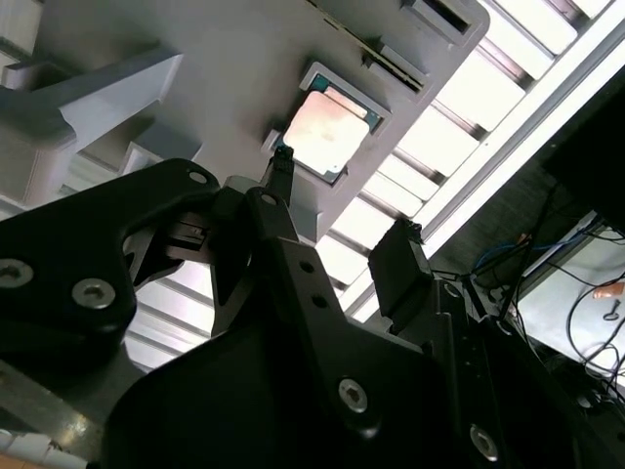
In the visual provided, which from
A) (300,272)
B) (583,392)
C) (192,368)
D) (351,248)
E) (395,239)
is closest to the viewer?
(192,368)

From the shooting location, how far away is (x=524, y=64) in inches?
9.23

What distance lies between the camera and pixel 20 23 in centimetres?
22.8

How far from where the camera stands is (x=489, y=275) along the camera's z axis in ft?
4.26

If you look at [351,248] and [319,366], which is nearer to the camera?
[319,366]

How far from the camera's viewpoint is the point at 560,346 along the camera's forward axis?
54.62 inches

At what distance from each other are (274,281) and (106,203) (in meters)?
0.04

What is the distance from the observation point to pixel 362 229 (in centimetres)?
30.1

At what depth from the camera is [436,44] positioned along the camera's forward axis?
0.22 m

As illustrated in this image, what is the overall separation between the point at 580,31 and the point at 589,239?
3.735 feet

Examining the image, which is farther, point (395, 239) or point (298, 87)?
point (298, 87)

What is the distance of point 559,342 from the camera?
1.37 metres

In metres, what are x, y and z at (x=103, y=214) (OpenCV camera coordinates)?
(-0.043, -0.004, 0.080)

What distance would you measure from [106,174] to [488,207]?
1202mm

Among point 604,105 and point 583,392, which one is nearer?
point 604,105

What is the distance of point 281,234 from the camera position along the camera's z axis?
98 millimetres

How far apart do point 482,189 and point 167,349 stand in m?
0.32

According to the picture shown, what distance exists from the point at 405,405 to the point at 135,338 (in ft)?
1.18

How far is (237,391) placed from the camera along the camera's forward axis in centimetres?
6.3

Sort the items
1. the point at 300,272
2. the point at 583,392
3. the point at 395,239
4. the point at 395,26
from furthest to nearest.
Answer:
the point at 583,392, the point at 395,26, the point at 395,239, the point at 300,272

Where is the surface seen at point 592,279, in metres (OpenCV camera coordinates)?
(0.891, 0.150, 1.213)

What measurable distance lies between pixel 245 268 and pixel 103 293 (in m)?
0.04

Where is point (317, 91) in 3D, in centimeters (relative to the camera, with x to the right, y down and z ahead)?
(0.4, -8.2, 22.6)
